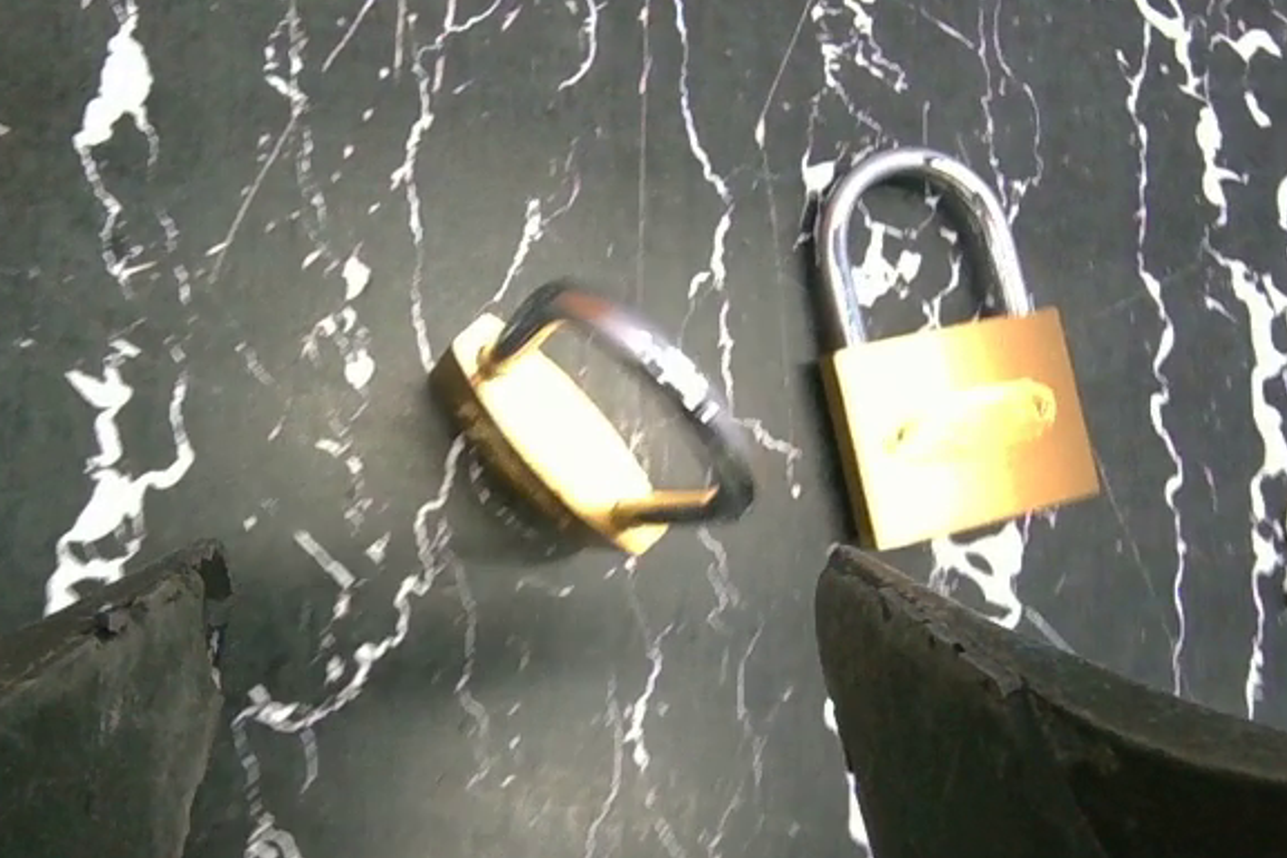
### Along its longest axis, how long is the padlock near (961, 427), in m?
About 0.098 m.

